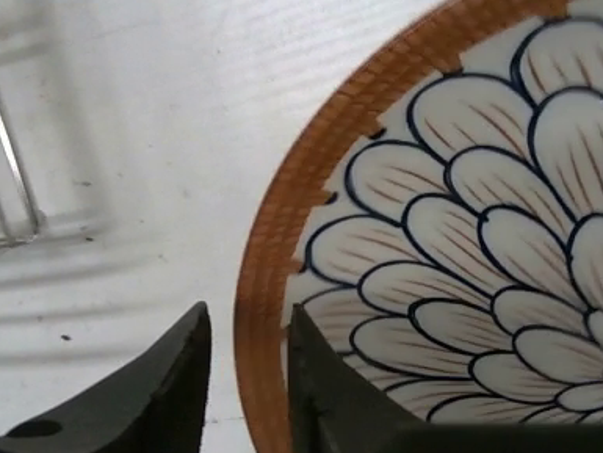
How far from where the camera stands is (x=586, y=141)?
0.494ft

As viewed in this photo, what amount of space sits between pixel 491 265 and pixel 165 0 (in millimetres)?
117

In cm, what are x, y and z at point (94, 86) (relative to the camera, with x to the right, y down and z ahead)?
(-6.5, -4.3, 19.0)

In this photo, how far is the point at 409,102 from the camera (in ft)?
0.51

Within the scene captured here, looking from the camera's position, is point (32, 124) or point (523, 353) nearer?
point (523, 353)

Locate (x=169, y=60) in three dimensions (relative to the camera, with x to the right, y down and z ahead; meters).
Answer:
(-0.039, -0.049, 0.181)

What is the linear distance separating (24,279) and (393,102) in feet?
0.49

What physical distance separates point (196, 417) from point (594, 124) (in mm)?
113

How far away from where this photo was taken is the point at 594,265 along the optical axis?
6.29 inches

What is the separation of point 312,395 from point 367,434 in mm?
18

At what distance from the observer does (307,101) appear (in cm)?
17.4

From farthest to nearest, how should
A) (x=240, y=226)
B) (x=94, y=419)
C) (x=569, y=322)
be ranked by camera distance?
(x=240, y=226) > (x=569, y=322) > (x=94, y=419)

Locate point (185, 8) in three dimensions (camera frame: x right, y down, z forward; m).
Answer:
(-0.033, -0.062, 0.176)

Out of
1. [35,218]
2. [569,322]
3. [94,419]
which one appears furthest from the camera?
[35,218]

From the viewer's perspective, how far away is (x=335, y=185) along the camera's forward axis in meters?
0.16

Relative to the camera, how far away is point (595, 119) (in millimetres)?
148

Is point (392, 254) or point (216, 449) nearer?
point (392, 254)

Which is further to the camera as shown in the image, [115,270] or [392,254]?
[115,270]

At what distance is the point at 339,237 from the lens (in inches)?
6.42

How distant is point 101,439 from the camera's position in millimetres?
69

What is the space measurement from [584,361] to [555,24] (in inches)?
3.42

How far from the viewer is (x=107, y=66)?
0.19m
